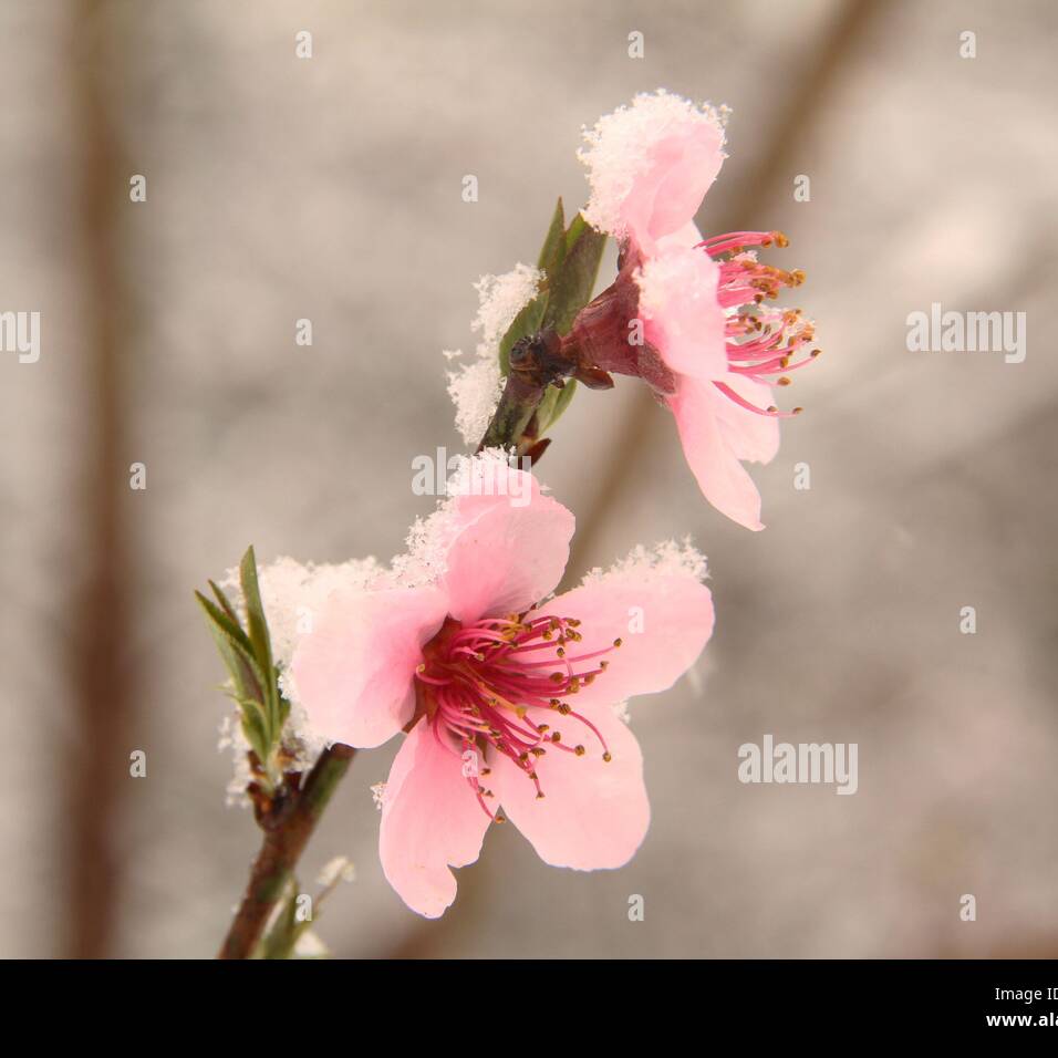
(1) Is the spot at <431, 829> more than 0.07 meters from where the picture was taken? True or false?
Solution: True
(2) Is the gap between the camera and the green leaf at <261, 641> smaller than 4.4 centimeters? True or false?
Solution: False
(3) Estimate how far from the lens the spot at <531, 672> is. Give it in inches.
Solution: 4.6 inches
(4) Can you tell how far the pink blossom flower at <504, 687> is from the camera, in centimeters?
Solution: 11.4 centimeters
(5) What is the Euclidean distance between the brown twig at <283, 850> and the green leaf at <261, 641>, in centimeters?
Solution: 1.8 centimeters
